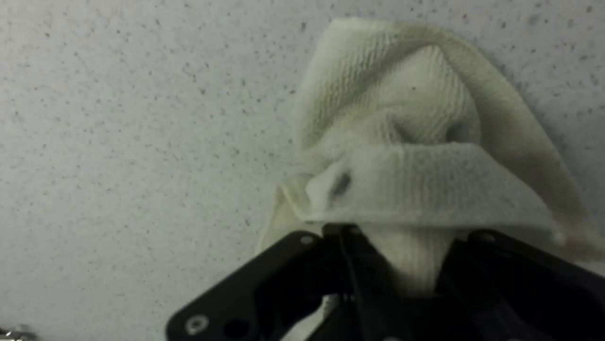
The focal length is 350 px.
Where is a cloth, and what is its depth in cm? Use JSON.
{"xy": [431, 161], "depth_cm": 12.0}
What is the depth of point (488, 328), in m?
0.081
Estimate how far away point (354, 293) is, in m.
0.090
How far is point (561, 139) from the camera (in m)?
0.150
